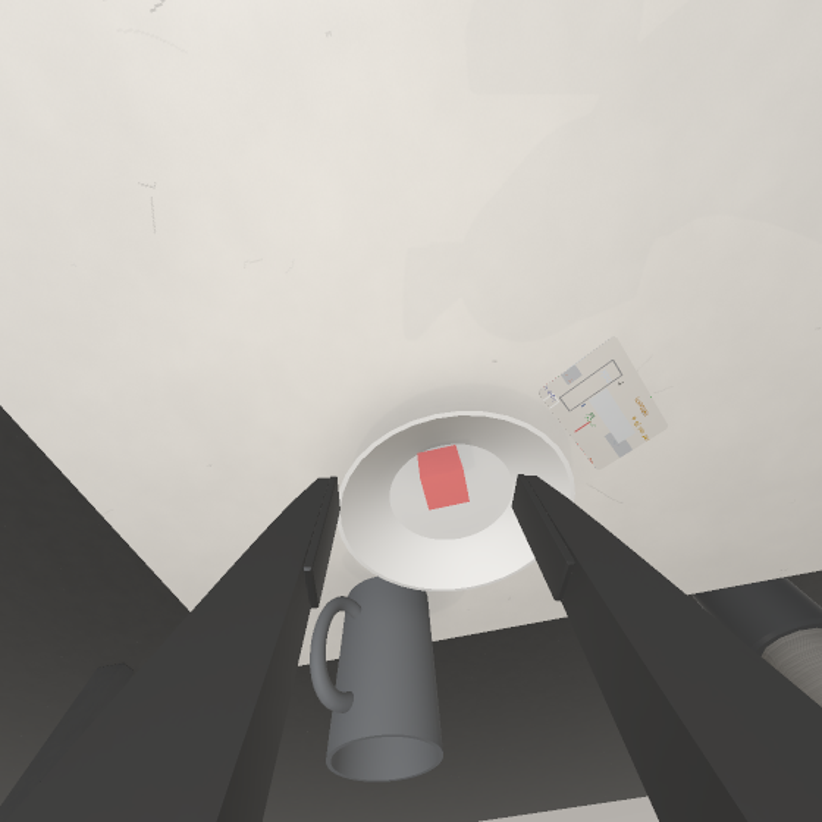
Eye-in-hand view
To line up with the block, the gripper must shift right.
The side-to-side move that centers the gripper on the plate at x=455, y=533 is 3.4 centimetres right.
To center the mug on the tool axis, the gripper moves 2.5 centimetres left and 18.0 centimetres down.
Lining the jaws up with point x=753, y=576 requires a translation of 32.3 centimetres right and 20.2 centimetres down.
